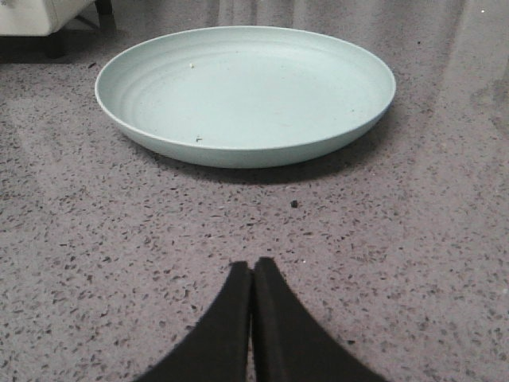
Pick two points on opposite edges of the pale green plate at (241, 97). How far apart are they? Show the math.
Physical size ≈ 18.4 cm
Edge pixels: (97, 97), (392, 97)
Size in the image = 392 − 97 = 295 px
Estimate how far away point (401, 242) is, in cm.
18.2
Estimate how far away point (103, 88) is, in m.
0.260
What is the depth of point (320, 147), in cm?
20.6
